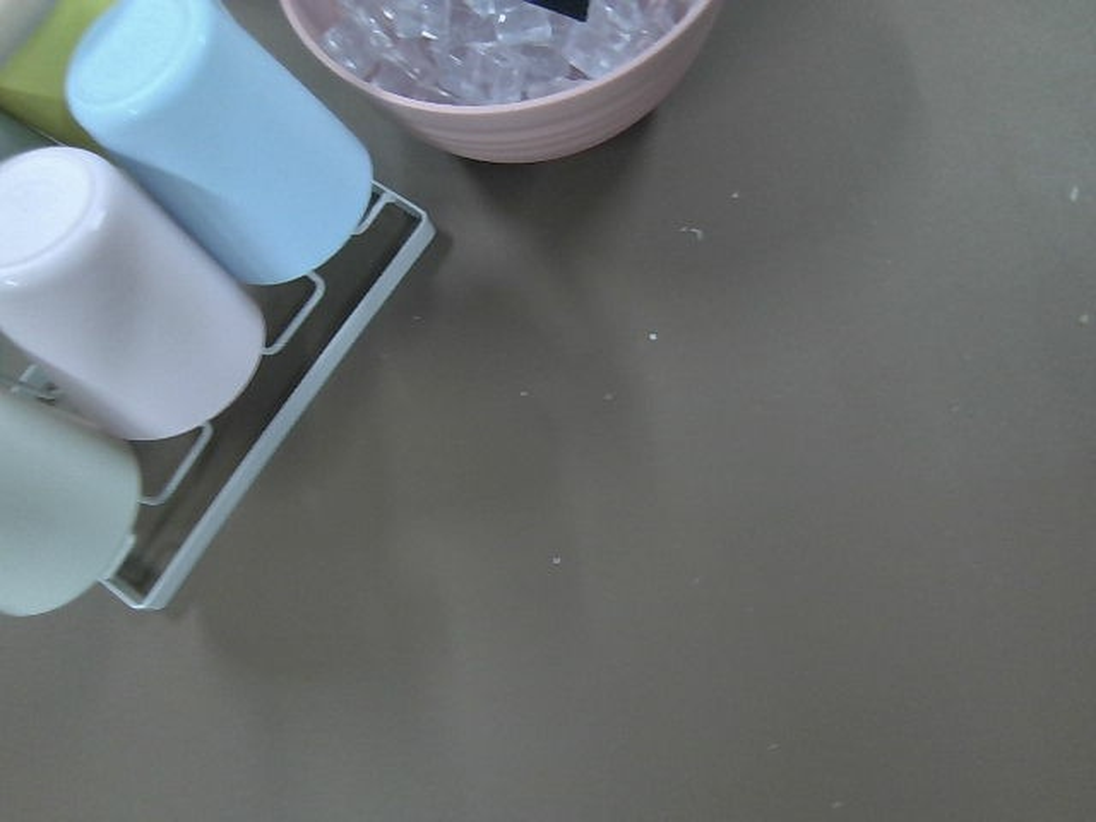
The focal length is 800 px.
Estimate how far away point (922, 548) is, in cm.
31.9
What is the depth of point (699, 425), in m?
0.34
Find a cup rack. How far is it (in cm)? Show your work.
Position in the image: (199, 471)
Endpoints: (105, 586), (391, 190)
Size in the image = √((391 - 105)² + (586 - 190)²) = 488 px
Physical size ≈ 22.6 cm
Depth = focal length · physical size / size in the image = 800 · 22.6 / 488 = 37.0 cm
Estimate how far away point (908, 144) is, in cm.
36.2
